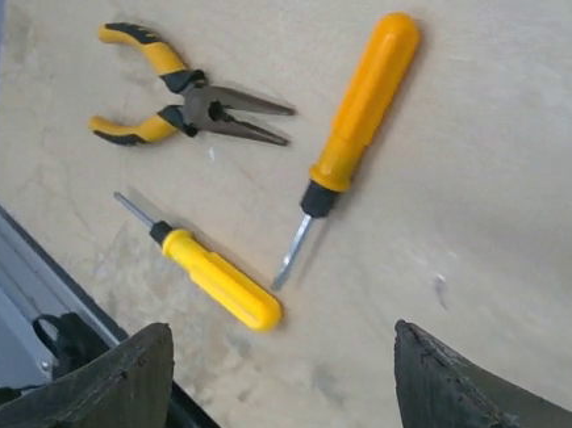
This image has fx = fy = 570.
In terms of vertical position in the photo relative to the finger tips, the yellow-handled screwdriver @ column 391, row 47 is further up.
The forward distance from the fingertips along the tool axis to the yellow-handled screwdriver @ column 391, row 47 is 0.119 meters.
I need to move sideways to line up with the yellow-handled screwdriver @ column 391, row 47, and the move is 0.041 meters right.
